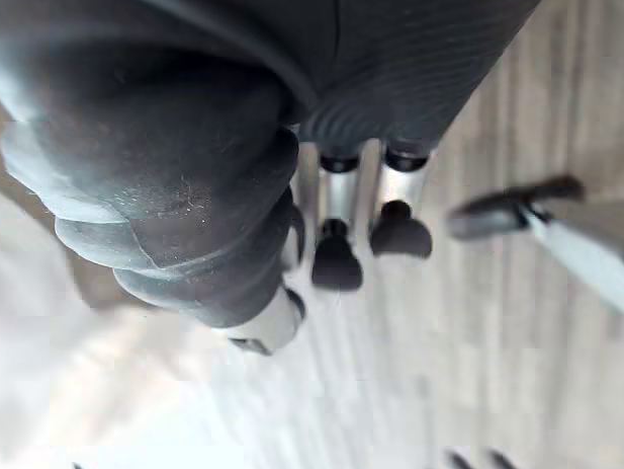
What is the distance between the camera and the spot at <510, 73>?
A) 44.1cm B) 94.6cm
A
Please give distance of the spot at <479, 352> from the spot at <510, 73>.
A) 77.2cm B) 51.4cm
B
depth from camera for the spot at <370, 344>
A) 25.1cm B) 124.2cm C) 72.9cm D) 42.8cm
C
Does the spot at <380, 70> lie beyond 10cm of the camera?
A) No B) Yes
A
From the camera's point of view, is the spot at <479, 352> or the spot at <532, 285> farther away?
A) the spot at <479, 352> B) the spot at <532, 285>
A
